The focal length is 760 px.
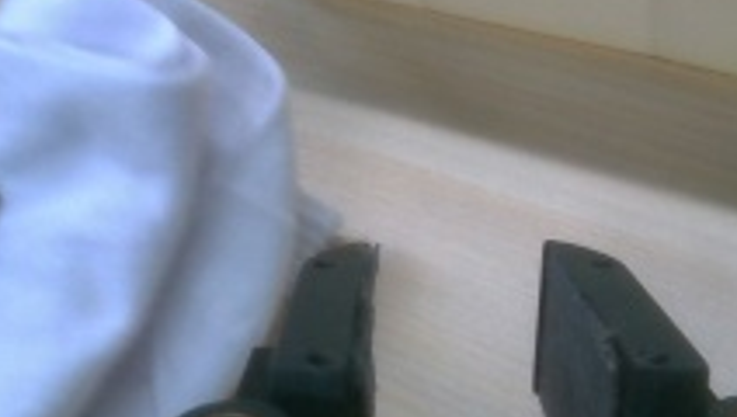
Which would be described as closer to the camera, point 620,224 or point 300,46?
point 620,224

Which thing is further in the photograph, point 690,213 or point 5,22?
point 690,213

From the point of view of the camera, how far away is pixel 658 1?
150 millimetres

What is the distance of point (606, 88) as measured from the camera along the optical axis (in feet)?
0.565

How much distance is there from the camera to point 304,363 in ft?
0.246

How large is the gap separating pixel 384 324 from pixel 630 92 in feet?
0.250

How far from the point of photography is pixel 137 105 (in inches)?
4.56

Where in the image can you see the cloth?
[106,185]

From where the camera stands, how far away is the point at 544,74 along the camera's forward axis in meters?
0.179

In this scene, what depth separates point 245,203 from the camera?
0.440 feet

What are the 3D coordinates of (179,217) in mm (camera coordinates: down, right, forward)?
(2, -31, 124)

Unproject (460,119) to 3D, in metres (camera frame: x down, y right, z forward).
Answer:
(-0.021, 0.022, 0.181)

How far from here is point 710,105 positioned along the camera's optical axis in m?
0.163

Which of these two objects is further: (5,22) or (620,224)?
(620,224)

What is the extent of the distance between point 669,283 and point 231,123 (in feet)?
0.299

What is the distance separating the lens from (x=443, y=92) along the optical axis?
18.6 cm

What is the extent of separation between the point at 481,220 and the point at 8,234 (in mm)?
95
